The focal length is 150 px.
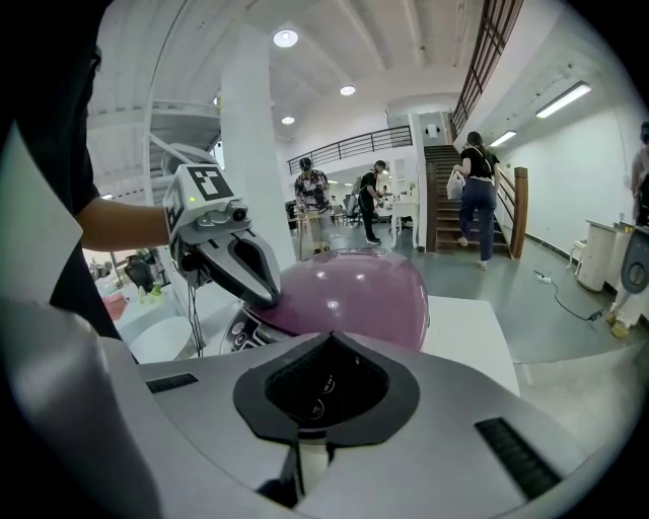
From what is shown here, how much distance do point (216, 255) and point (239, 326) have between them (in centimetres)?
9.1

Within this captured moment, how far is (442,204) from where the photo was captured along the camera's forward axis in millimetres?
2555

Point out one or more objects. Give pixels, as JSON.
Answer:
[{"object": "purple dome", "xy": [355, 289]}]

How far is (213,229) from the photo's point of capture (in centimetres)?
15.3

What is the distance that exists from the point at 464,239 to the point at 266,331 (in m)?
2.780

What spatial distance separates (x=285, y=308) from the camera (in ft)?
0.558

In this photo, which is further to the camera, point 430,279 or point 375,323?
point 430,279

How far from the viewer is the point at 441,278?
1.497m

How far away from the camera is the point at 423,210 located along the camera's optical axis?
6.596 feet

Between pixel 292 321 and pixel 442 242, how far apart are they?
2626 millimetres

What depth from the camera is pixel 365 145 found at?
5490mm

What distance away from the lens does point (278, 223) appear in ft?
2.956

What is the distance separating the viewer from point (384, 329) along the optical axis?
13.5 cm

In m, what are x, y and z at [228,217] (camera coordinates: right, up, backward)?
(-0.133, 0.052, -0.171)

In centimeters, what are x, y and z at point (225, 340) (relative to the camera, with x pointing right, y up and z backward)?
(-13.2, -10.2, -15.4)

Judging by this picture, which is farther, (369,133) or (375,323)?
(369,133)

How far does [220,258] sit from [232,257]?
1.5cm

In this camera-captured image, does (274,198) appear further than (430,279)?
No
